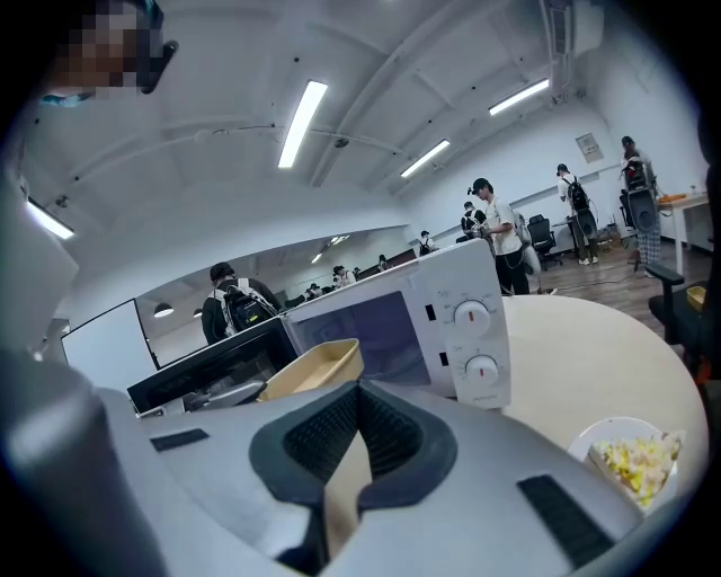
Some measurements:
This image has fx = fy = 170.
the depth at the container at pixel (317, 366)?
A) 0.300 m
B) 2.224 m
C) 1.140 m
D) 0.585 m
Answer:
A
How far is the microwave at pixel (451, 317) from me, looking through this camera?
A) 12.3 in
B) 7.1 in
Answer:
B
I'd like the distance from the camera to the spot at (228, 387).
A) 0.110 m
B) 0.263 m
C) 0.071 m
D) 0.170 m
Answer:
B
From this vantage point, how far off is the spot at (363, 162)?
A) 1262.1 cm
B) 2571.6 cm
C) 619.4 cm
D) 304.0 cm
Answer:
D
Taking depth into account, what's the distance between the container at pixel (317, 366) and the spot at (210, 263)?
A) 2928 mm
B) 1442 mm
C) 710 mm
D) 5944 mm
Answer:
A
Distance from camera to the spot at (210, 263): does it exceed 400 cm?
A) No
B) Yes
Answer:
A
